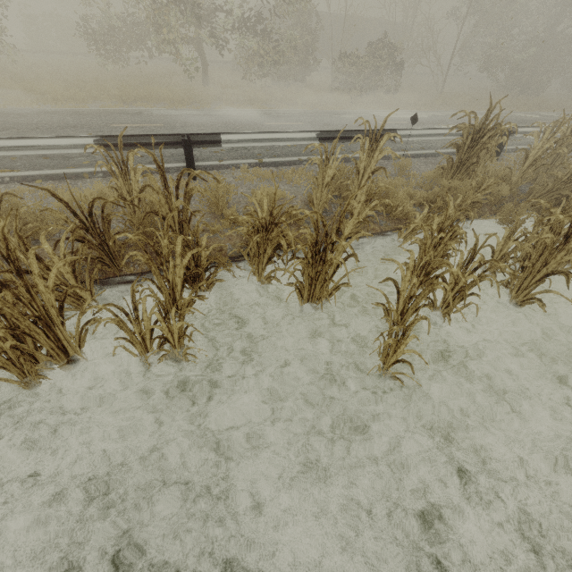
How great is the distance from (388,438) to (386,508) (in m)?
0.65

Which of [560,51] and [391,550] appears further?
[560,51]

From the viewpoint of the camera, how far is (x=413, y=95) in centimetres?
2159

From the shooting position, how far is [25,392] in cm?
317

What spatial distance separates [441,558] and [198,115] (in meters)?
13.2

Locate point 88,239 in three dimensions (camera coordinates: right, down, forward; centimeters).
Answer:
(-220, -51, 318)

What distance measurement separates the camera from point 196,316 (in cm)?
421

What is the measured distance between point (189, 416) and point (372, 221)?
4.87 m

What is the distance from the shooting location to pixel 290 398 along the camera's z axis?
3.38 metres

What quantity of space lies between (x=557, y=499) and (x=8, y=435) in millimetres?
5432

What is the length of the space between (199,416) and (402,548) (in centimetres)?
221

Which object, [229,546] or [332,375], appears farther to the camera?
[332,375]

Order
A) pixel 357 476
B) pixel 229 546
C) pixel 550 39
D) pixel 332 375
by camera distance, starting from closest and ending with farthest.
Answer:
pixel 229 546 → pixel 357 476 → pixel 332 375 → pixel 550 39

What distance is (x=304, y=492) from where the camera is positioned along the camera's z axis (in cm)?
268

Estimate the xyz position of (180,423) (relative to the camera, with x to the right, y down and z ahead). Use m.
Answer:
(-1.12, 1.47, 3.06)

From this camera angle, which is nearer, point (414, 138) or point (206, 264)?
point (206, 264)

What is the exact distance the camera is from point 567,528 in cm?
262

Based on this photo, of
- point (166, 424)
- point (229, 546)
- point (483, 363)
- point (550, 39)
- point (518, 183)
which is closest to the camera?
point (229, 546)

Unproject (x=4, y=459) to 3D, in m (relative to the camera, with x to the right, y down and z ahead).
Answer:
(-2.64, 1.63, 2.68)

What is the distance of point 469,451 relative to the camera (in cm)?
307

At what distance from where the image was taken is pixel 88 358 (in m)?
3.55

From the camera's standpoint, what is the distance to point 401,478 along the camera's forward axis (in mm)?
2830

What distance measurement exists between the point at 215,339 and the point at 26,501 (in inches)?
88.6
